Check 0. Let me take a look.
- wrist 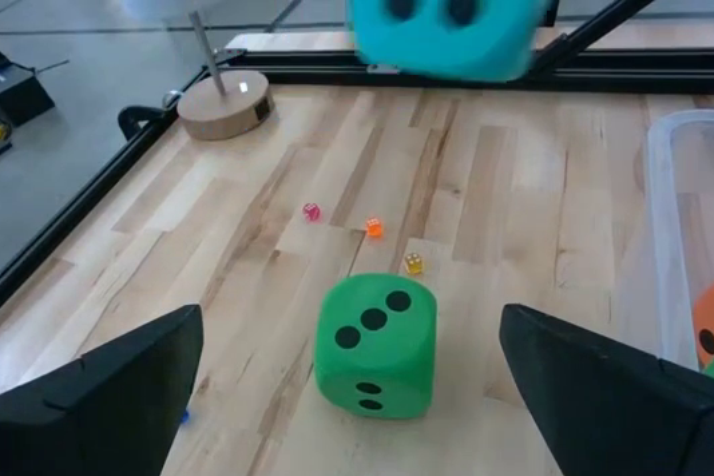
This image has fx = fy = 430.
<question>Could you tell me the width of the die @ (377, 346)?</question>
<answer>~3 in</answer>
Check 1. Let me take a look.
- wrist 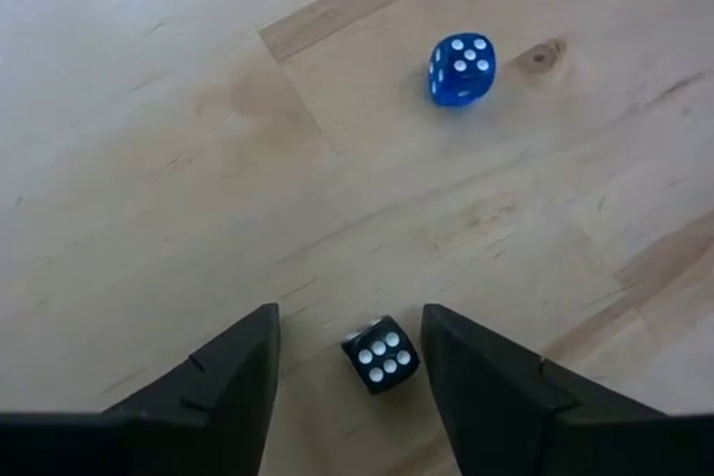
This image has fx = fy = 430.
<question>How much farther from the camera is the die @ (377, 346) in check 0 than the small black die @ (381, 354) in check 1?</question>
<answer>7 in</answer>
